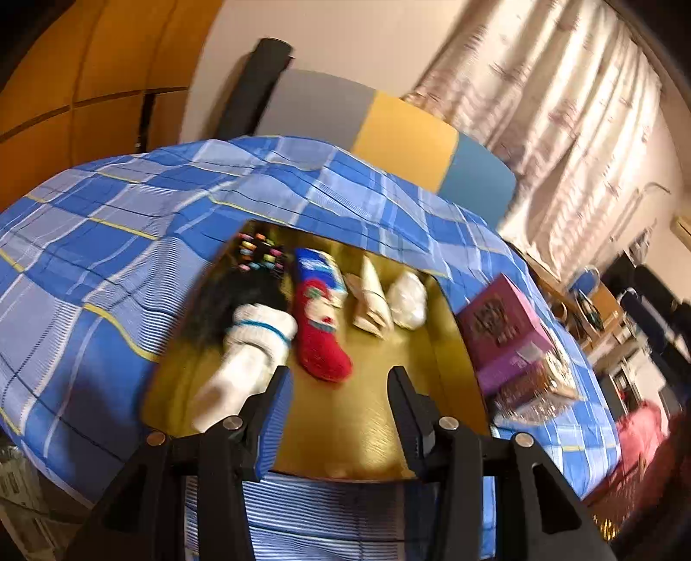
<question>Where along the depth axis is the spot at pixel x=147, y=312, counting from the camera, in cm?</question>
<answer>approximately 21.7 centimeters</answer>
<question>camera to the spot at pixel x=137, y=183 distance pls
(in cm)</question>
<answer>approximately 37.3 centimeters</answer>
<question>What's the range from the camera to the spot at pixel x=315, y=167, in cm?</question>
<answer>approximately 63.6 centimeters</answer>
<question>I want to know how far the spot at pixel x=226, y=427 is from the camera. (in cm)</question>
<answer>approximately 7.3 centimeters</answer>
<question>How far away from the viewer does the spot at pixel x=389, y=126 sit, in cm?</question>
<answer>approximately 84.9 centimeters</answer>
